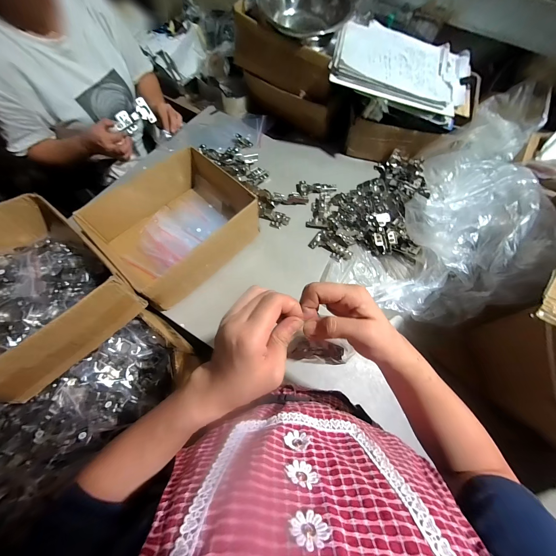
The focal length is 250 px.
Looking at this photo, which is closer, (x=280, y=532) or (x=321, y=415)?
(x=280, y=532)

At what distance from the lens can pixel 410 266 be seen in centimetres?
63.9

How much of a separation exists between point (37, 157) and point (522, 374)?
1.278 metres

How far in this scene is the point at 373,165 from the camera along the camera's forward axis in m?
0.786

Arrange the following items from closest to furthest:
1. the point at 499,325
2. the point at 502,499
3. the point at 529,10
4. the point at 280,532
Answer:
1. the point at 280,532
2. the point at 502,499
3. the point at 499,325
4. the point at 529,10

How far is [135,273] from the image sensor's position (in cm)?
58.4

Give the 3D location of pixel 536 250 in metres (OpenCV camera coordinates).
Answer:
(0.492, -0.053, 0.466)

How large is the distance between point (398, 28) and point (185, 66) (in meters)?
0.763

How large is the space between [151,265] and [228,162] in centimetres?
37.2

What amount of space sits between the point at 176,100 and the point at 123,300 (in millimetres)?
926

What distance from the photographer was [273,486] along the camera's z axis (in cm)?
20.4

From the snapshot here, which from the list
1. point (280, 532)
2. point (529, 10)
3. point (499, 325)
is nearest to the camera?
point (280, 532)

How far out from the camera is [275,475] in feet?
0.698

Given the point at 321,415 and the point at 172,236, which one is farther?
the point at 172,236

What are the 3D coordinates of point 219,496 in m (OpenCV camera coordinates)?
(-0.046, 0.172, 0.193)

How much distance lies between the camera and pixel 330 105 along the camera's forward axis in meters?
0.757

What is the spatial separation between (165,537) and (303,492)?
0.349 ft

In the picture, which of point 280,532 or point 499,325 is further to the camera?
point 499,325

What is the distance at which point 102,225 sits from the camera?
0.567 m

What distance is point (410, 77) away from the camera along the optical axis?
63.0 centimetres

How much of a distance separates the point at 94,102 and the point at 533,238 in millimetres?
1137

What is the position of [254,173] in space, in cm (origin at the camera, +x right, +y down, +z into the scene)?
(-7.1, -31.1, 73.3)

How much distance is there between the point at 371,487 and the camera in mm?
214
